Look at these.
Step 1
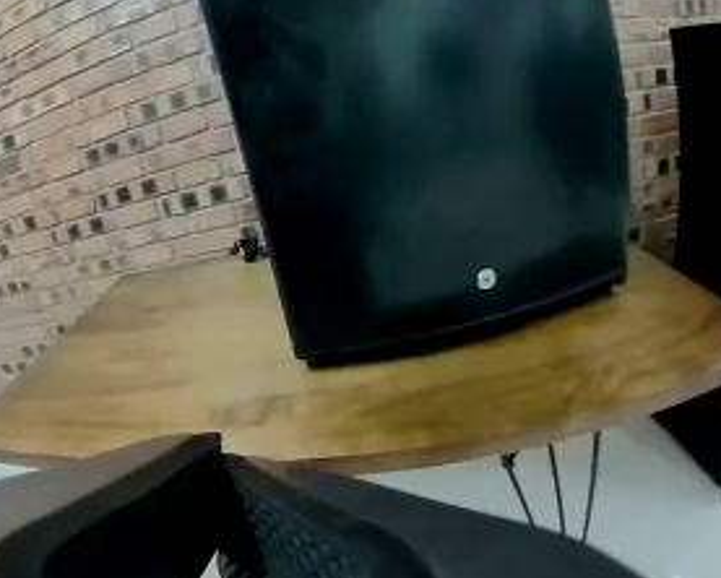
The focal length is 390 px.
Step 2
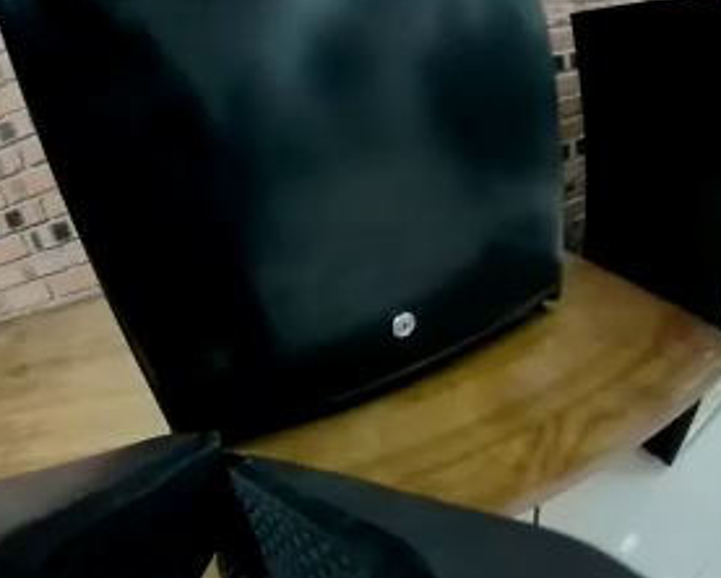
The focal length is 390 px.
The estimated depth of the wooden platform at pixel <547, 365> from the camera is 38 cm.
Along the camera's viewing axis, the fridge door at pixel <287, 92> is 22 cm out.
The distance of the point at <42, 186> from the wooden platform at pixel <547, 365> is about 89 cm.
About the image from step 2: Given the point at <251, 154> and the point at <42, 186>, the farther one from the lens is the point at <42, 186>.
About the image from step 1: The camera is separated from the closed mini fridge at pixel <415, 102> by 34 cm.
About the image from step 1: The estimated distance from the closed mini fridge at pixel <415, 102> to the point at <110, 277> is 98 cm.
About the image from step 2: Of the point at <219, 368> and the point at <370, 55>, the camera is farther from the point at <219, 368>.
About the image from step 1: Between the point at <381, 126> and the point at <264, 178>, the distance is 12 cm.
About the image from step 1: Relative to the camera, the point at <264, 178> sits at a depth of 35 cm.
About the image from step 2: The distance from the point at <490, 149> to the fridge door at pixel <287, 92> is 17 cm.
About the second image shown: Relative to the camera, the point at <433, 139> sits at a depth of 28 cm.
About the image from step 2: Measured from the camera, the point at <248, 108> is 22 cm away.
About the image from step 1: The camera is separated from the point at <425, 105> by 35 cm.
